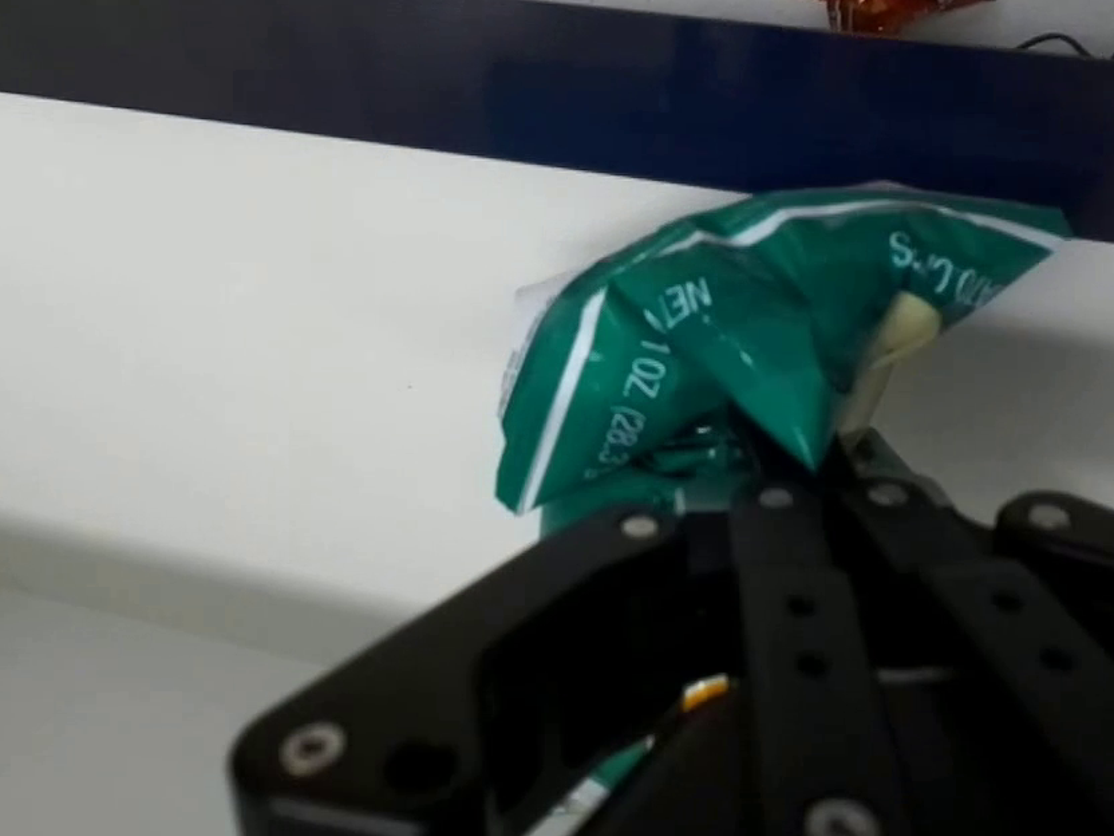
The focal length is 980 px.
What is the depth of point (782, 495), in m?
0.13
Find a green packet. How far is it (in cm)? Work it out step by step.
Position in the image: (717, 323)
Edges: (728, 205), (817, 466)
Size in pixels = sqrt((817 - 728)**2 + (466 - 205)**2) = 276 px
Physical size ~ 4.1 cm
Depth = focal length * physical size / size in pixels = 980 * 4.1 / 276 = 14.6 cm
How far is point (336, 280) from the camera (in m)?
0.26
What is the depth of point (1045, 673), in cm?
8.8
